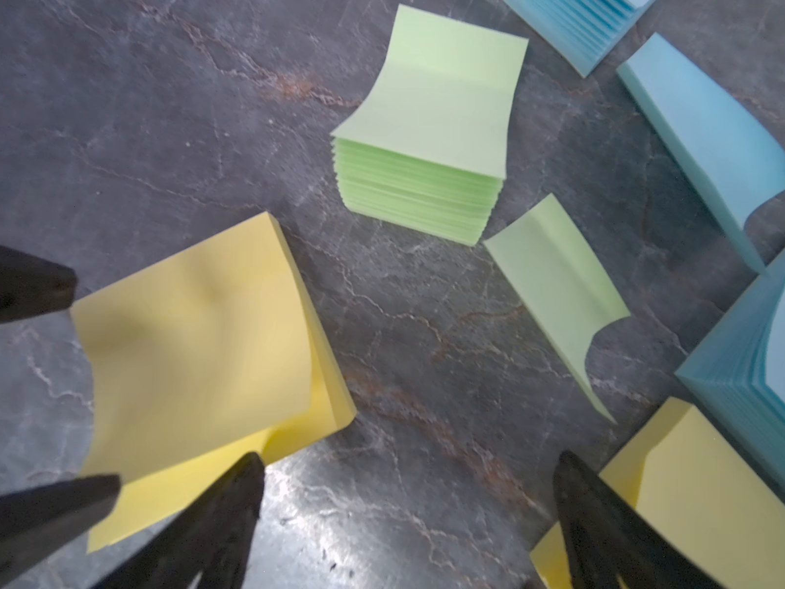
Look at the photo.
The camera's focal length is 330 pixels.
In this gripper-camera view, which is closer to the fingertips: the thin green page near <545, 258> or the blue page near <735, 164>?
Answer: thin green page
Pretend the robot grabs the curled yellow page near <676, 473> and brings it to the thin green page near <545, 258>. Does the gripper carry it left or right in the frame?
Answer: left
is the thin green page near <545, 258> down or up from the curled yellow page near <676, 473> in the frame
Answer: up
